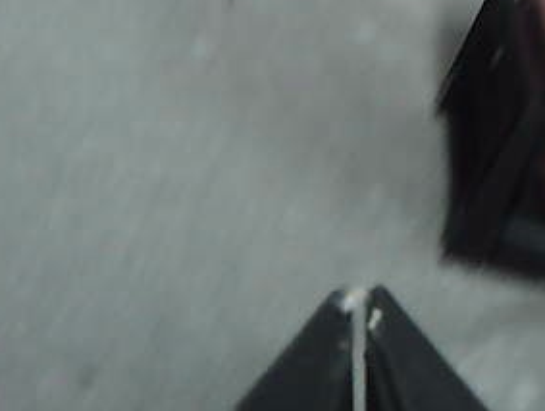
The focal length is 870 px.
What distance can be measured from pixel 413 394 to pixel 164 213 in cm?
24.6

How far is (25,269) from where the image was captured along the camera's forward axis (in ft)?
0.970

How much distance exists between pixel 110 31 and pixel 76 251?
0.471 feet

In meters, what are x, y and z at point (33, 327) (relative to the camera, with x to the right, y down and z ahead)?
(-0.072, 0.036, 0.280)

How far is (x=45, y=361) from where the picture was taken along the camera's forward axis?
27.3 cm

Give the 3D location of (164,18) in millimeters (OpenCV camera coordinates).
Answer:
(-54, -93, 436)

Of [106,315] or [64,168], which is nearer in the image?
[106,315]

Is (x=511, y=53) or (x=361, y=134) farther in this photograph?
(x=361, y=134)

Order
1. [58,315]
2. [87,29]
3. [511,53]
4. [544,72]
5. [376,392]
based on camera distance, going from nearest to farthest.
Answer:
1. [376,392]
2. [58,315]
3. [544,72]
4. [511,53]
5. [87,29]

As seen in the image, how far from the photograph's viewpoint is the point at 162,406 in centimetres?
27.3

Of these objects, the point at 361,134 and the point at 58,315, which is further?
the point at 361,134

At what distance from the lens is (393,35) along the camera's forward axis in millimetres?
499

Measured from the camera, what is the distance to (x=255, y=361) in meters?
0.294

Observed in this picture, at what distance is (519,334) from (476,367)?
30mm

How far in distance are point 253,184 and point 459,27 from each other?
23.5 centimetres

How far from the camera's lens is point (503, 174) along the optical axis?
334 mm

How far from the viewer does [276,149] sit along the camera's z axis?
0.382 metres

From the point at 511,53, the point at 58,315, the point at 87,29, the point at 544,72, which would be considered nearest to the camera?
the point at 58,315

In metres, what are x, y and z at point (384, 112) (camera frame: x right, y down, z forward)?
(0.055, -0.046, 0.431)

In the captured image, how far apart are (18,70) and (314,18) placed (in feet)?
0.582

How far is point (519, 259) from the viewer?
0.355 metres

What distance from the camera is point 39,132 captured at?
0.346 metres

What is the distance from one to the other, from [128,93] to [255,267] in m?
0.106
